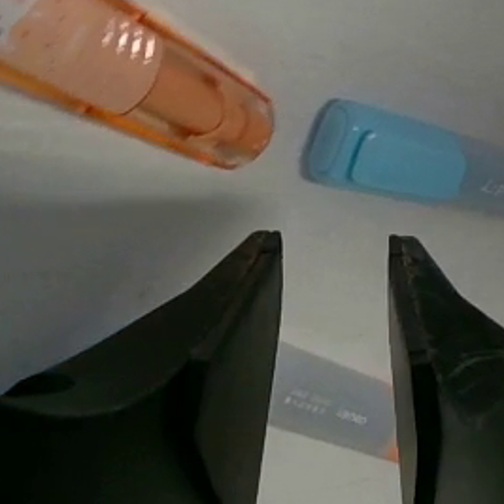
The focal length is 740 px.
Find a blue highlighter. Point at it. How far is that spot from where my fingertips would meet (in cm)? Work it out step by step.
Where the fingertips would meet: at (332, 251), depth ≈ 14.9 cm
Blue highlighter: at (363, 150), depth ≈ 19.3 cm
Forward = object depth - fingertip depth = 19.3 - 14.9 = 4.4 cm
Right of the fingertips ≈ 0.6 cm
Down from the fingertips ≈ -2.1 cm
Distance = √(forward² + right² + down²) = √(4.4² + 0.6² + (-2.1)²) = 4.9 cm
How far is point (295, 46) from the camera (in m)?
0.186
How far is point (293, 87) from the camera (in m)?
0.190
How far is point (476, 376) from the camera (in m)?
0.077
